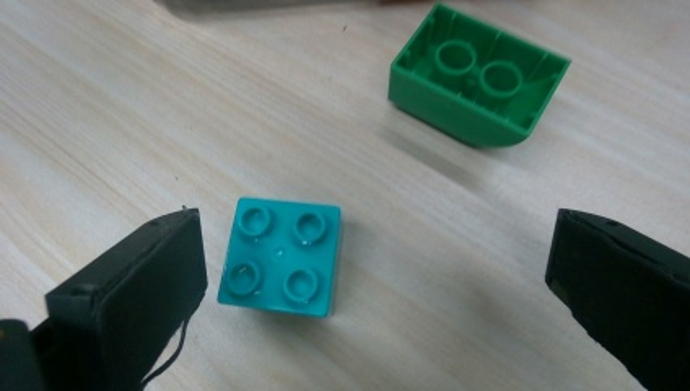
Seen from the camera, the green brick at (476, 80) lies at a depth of 12 cm.
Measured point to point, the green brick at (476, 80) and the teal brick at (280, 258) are 9 cm apart.
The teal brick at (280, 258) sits 10 cm from the camera.
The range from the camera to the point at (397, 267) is 12 cm.
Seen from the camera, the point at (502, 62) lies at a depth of 11 cm.
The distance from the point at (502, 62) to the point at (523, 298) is 8 cm.
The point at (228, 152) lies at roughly 14 cm from the camera.
